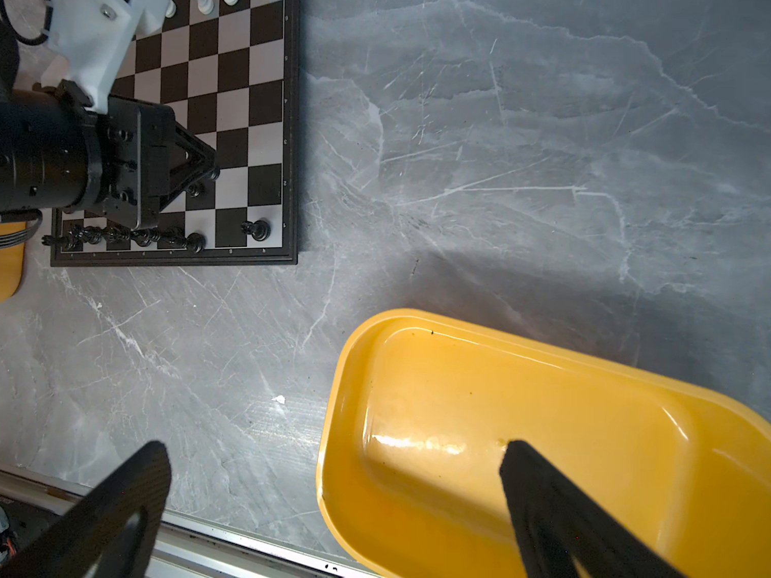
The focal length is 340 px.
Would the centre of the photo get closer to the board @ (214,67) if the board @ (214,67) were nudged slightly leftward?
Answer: No.
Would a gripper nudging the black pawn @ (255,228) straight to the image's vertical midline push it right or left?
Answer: Right.
